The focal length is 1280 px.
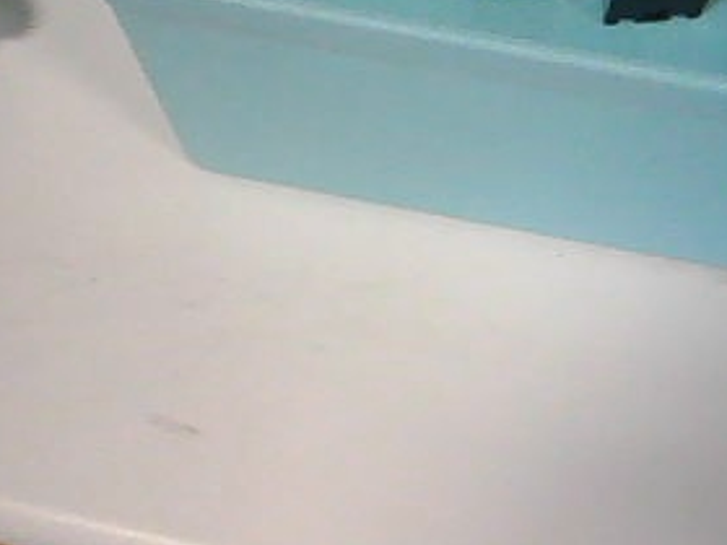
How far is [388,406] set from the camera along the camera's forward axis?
1.198 feet

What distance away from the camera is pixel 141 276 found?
1.248ft

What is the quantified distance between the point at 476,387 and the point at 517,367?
0.045 feet

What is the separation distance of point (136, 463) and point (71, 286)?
2.25 inches

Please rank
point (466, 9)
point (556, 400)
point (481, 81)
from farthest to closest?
point (466, 9)
point (556, 400)
point (481, 81)

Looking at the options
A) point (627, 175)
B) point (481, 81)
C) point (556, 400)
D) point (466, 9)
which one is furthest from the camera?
point (466, 9)

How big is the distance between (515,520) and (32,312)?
15.1cm

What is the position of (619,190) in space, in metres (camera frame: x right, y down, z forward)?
(0.068, -0.022, 0.341)

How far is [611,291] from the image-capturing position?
378mm

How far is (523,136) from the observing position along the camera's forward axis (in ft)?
1.063

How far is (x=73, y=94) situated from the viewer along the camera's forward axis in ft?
1.318

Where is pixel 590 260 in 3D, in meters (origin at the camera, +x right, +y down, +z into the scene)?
(0.068, -0.004, 0.382)

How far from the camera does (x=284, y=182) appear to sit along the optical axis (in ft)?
1.275

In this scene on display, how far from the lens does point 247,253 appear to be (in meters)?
0.383

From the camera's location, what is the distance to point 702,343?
14.58 inches

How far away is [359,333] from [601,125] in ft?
0.338

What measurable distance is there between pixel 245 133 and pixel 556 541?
143 millimetres

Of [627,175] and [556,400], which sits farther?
[556,400]

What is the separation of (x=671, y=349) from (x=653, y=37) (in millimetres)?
102

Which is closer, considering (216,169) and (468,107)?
(468,107)

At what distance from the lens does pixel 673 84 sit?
28.0 centimetres

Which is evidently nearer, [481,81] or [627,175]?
[481,81]

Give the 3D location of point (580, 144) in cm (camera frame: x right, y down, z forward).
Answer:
(5.4, -3.2, 32.1)
